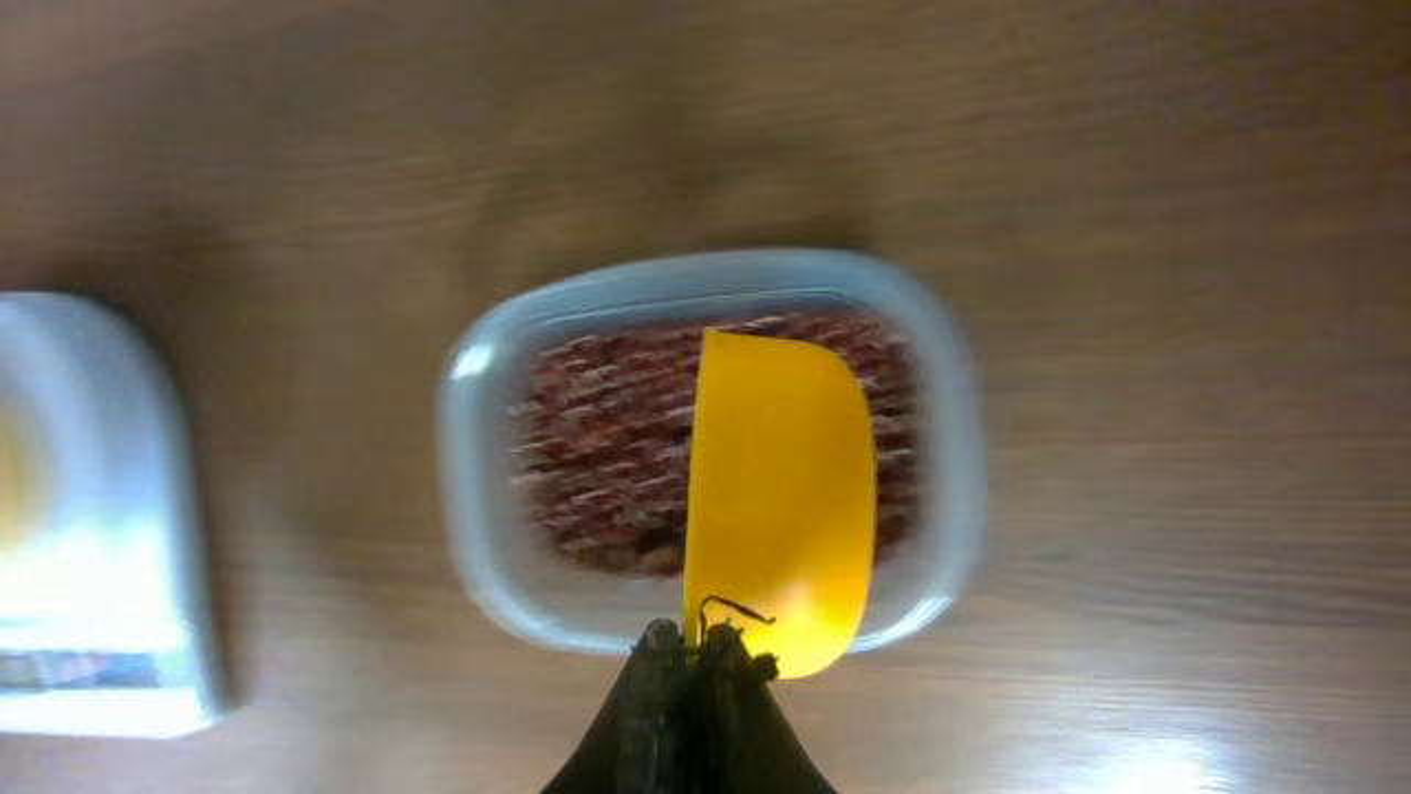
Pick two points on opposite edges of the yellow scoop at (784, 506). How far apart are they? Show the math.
True size ≈ 3.0 cm
Edge pixels: (688, 501), (873, 511)
Size in the image = √((873 − 688)² + (511 − 501)²) = 185 px
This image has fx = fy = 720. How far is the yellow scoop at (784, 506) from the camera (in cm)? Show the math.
Distance from the camera = focal length × true size / size in the image = 720 × 3.0 / 185 = 11.7 cm
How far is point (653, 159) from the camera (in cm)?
28.5
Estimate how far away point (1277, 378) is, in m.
0.237
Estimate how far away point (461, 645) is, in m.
0.322
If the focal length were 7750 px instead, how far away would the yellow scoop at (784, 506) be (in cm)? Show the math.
Distance from the camera = focal length × true size / size in the image = 7750 × 3.0 / 185 = 125.7 cm
